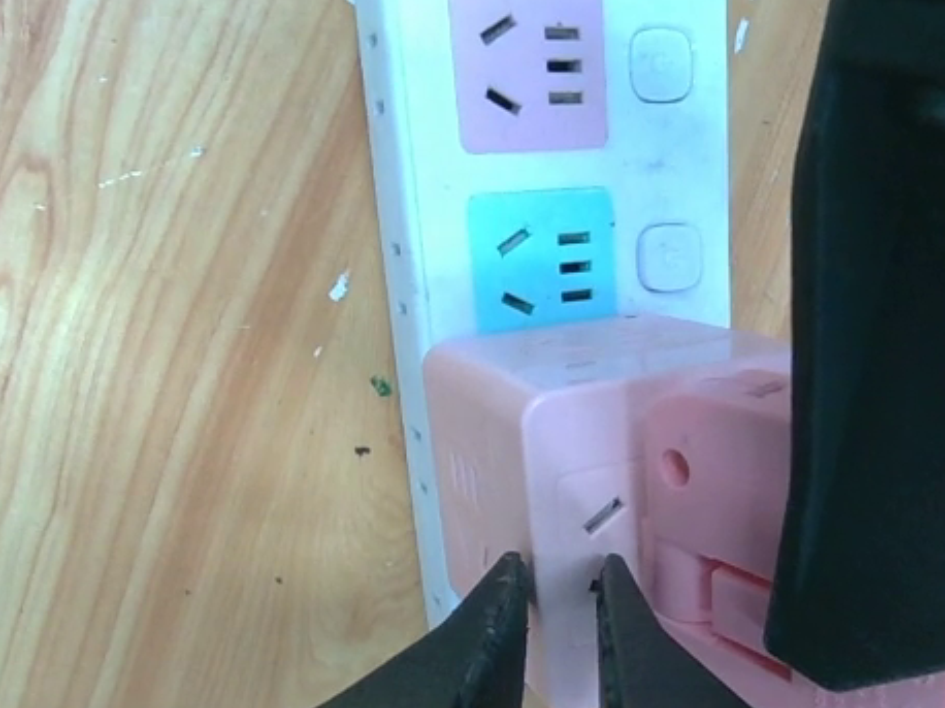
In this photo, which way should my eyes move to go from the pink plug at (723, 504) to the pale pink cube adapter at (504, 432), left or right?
left
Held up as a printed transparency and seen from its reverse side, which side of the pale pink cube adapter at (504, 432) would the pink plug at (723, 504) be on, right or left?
left
